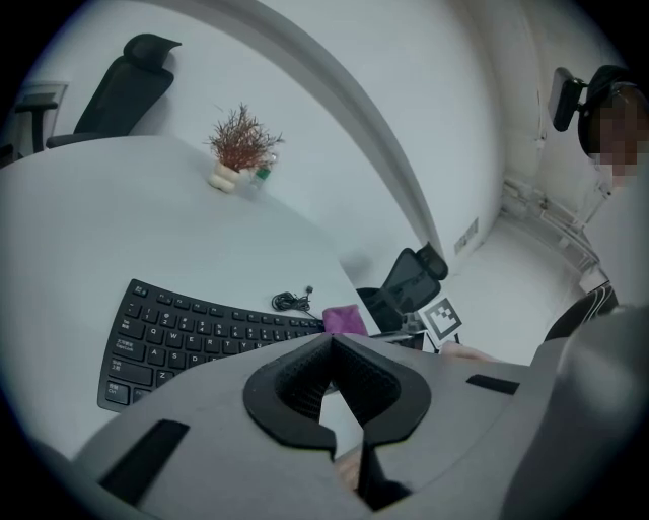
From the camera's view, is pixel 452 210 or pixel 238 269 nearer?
pixel 238 269

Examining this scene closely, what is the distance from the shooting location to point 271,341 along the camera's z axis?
176mm

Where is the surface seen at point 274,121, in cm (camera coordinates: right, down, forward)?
(-26.9, -69.6, 58.8)

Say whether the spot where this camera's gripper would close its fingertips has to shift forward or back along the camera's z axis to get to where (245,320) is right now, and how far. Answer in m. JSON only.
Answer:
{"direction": "forward", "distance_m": 0.062}

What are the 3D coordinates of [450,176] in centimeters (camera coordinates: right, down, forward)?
(103.0, -70.4, 98.4)

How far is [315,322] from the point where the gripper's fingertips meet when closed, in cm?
16.8

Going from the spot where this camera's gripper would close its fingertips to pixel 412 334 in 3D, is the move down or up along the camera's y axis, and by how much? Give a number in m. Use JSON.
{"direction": "down", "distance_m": 0.061}

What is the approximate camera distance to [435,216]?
1.21 meters

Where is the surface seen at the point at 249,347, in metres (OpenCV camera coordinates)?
(-0.089, 0.101, 0.150)

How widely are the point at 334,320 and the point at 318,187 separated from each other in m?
0.84

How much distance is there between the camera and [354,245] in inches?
50.83

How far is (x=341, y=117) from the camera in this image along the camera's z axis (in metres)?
0.67

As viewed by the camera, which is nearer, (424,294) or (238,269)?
(238,269)

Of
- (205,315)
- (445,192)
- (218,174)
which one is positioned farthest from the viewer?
(445,192)

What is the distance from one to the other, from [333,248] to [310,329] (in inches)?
39.76

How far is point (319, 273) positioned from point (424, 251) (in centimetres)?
92.6

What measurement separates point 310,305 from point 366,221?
1.01m

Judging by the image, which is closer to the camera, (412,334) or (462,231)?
(412,334)

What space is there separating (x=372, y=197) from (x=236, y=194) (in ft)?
2.98

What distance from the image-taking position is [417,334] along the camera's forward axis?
7.75 inches

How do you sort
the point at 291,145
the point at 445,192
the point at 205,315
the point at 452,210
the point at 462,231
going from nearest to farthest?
the point at 205,315 → the point at 291,145 → the point at 445,192 → the point at 452,210 → the point at 462,231

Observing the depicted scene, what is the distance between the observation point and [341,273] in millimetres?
636

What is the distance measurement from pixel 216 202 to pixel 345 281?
0.51m

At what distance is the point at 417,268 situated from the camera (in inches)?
42.49

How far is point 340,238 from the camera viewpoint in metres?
1.19

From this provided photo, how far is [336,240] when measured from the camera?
3.900ft

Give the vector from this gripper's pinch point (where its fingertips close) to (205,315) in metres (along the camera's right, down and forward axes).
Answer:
(-0.144, 0.008, 0.028)
